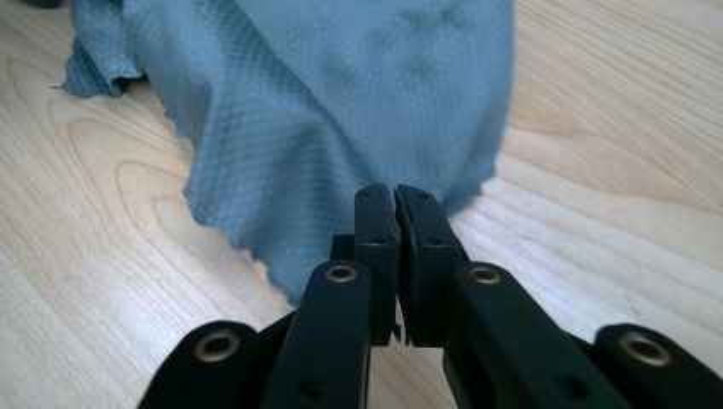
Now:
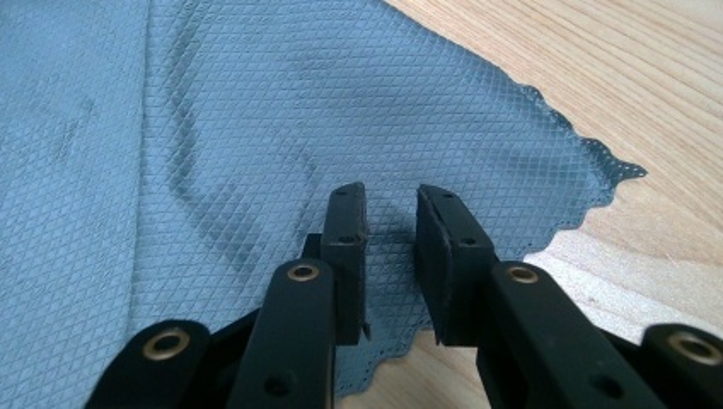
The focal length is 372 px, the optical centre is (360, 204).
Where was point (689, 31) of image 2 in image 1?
[645, 21]
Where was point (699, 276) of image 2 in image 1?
[647, 208]
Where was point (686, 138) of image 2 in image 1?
[640, 103]
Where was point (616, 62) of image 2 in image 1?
[584, 43]
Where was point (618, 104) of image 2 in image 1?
[585, 76]
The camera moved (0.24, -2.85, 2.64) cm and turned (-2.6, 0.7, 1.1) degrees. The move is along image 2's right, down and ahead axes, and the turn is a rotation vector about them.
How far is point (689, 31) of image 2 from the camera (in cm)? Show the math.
Same point in image 1: (645, 21)
Lens distortion: small
Corrected for the turn = (645, 21) rotated by (2.6, -0.7, -1.1) degrees = (641, -4)
Disparity in x = 641 − 689 = -48 px
Pixels from centre = 641 − 360 = 281 px
Depth = (focal length × move right − pixels from centre × move ahead) ÷ disparity = (372 × 0.24 − 281 × 2.64) ÷ (-48) = (89.28 − 741.84) ÷ (-48) = -652.56 ÷ (-48) = 13.6 cm
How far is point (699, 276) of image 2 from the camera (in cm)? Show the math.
Same point in image 1: (647, 208)
Lens distortion: small
Corrected for the turn = (647, 208) rotated by (2.6, -0.7, -1.1) degrees = (640, 186)
Disparity in y = 186 − 276 = -90 px
Pixels from centre = 186 − 204 = -18 px
Depth = (focal length × move down − pixels from centre × move ahead) ÷ disparity = (372 × (-2.85) − (-18) × 2.64) ÷ (-90) = (-1060.2 − (-47.52)) ÷ (-90) = -1012.68 ÷ (-90) = 11.3 cm
